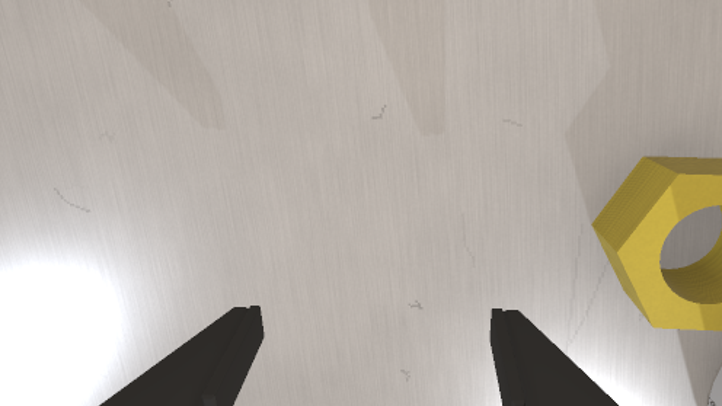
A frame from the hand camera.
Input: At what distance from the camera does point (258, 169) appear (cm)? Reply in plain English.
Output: From the viewpoint of this photo, point (258, 169) is 14.2 cm away.
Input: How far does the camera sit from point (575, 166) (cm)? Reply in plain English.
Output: Along the camera's viewing axis, point (575, 166) is 13.0 cm out.
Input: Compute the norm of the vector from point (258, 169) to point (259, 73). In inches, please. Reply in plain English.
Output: The distance of point (258, 169) from point (259, 73) is about 1.0 in.
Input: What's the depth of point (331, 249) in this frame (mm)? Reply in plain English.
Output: Point (331, 249) sits 146 mm from the camera.
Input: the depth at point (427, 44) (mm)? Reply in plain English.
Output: Point (427, 44) lies at roughly 126 mm from the camera.
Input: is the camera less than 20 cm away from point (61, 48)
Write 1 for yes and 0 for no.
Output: 1
